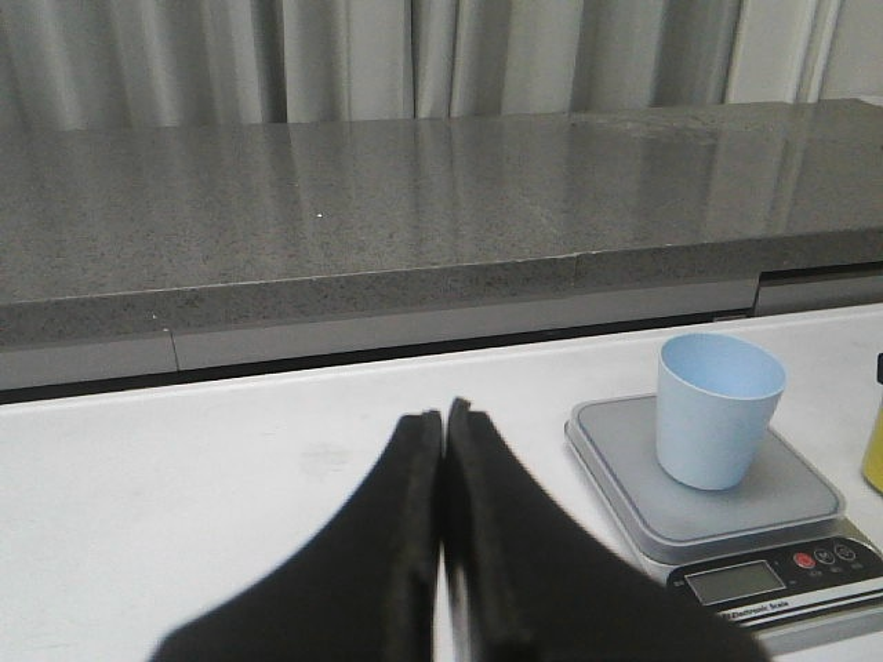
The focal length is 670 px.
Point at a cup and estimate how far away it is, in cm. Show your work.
Pixel: (694, 444)
Edge pixels: (720, 334), (720, 488)
Apparent size = 488 - 334 = 154 px
Physical size ~ 10.0 cm
Depth = focal length * physical size / apparent size = 670 * 10.0 / 154 = 43.5 cm
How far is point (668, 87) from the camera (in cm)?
129.6
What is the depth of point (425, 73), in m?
1.159
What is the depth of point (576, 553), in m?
0.073
